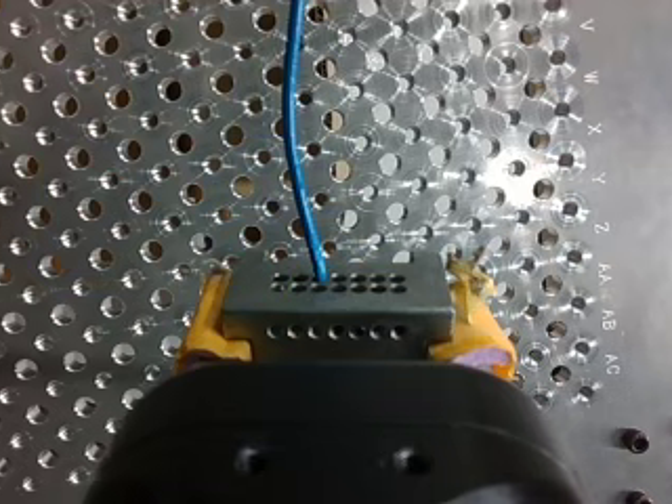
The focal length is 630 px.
how far is the spot at (334, 286) from the point at (349, 129) in real life
approx 14.8 cm
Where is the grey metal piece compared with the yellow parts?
Between the two yellow parts
Which one is more in the foreground, the spot at (334, 286) or the point at (631, 484)?
Pretty sure it's the spot at (334, 286).
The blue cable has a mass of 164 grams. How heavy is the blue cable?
The blue cable has a mass of 164 grams.
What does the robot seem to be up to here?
It seems to be holding a grey metal piece with holes, with a blue cable end at one of them, perhaps to insert or remove the cable.
Does the gap between the lens and the point at (467, 40) exceed 19 cm?
Yep
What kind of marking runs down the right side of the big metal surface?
A column of letters runs down it, including V, W, X, Y, Z and then AA, AB and AC.
